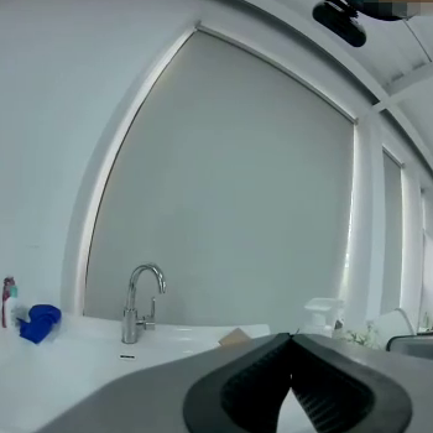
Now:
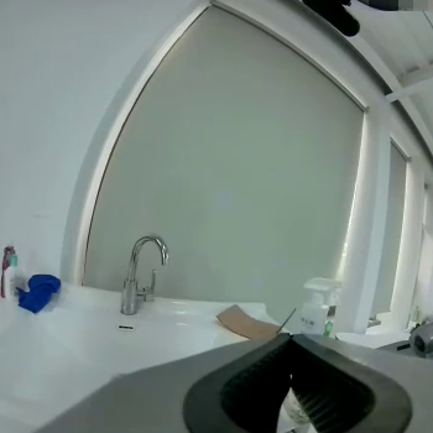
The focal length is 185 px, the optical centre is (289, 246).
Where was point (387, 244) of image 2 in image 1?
[389, 253]
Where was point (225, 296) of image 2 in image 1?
[227, 320]
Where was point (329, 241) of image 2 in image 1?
[330, 256]
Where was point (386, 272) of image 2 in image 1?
[391, 282]
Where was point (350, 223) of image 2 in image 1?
[350, 235]
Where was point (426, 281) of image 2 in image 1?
[432, 286]
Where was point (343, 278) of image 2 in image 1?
[347, 292]
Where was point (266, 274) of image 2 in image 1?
[268, 294]
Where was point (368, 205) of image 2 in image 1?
[365, 217]
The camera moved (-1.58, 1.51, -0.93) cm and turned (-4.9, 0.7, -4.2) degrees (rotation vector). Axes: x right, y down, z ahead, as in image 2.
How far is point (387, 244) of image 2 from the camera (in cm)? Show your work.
In image 1: (389, 253)
Lens distortion: too large to triangulate
Depth ≈ 185.3 cm
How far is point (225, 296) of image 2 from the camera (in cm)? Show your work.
In image 1: (227, 320)
Lens distortion: too large to triangulate
Depth ≈ 88.7 cm
